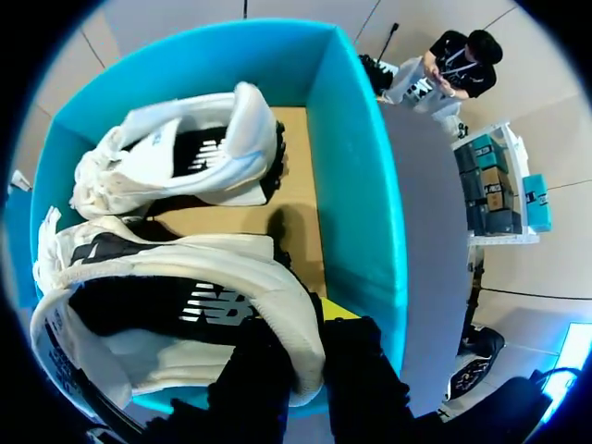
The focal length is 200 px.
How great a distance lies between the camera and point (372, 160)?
107 mm

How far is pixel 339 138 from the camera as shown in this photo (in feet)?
0.476

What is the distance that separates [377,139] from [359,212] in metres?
0.053

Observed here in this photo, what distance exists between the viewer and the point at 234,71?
14.2cm

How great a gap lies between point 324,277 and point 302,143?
0.551 ft

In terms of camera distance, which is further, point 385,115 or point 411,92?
point 411,92

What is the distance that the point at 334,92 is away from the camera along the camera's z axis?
13.7 centimetres

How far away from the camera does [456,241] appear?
0.952 ft

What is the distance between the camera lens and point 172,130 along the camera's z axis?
11.4 centimetres

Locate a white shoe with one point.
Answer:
[186,306]

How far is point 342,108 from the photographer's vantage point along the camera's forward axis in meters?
0.130

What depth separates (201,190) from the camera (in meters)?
0.128

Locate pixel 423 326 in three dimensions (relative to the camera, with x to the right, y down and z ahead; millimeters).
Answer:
(197, 171, 264)

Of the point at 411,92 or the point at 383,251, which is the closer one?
the point at 383,251

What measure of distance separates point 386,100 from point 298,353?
5.144ft

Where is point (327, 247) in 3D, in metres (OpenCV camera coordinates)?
(0.020, 0.021, 0.209)

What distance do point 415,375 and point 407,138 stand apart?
44.8cm

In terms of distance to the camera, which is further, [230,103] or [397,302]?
[230,103]
